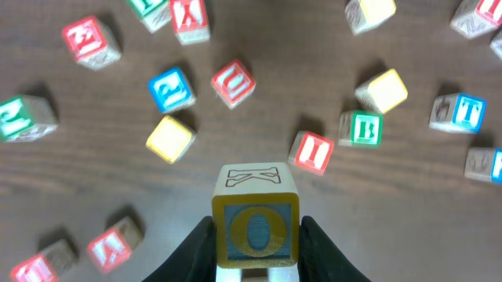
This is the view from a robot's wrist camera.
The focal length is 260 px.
- If a photographer sorted just the wooden cube @ <255, 196> and the yellow-topped cube @ <171, 138> into near and far layers, would the yellow-topped cube @ <171, 138> go in the background or the foreground?
= the background
- From the camera's angle, does the yellow-topped cube @ <171, 138> head right if it's pushed at the wooden cube @ <255, 196>?
= yes
- If a spotlight sweeping sideways lit the yellow-topped cube @ <171, 138> first and then the wooden cube @ <255, 196>, which way was it moving, right or left?
= right
- Making a collage where they overlap and the real depth order is kept, which of the yellow-topped cube @ <171, 138> or the wooden cube @ <255, 196> goes in front?
= the wooden cube
